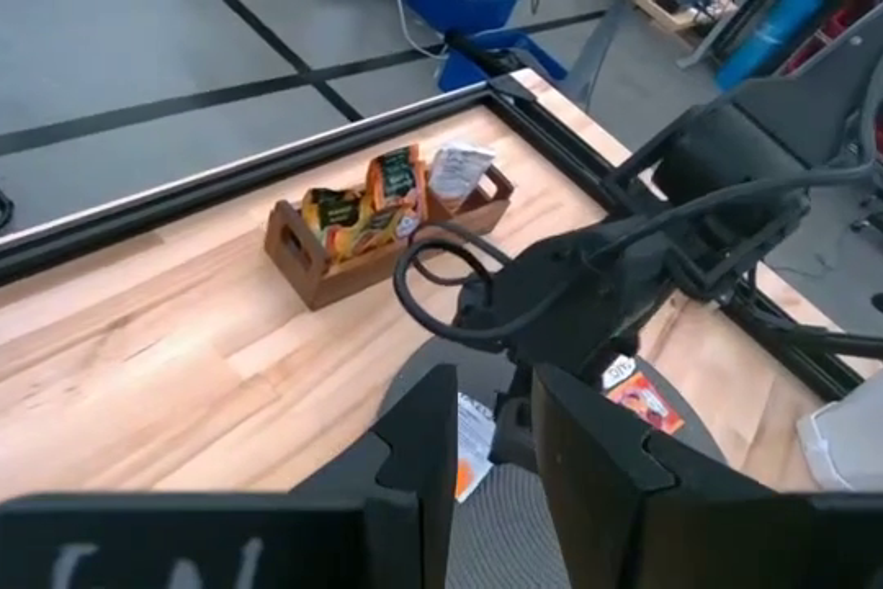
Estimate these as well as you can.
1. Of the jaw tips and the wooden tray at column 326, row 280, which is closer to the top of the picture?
the wooden tray at column 326, row 280
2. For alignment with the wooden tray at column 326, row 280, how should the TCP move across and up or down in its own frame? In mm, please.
left: 111 mm; down: 76 mm
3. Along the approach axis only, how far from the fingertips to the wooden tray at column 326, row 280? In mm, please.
around 311 mm
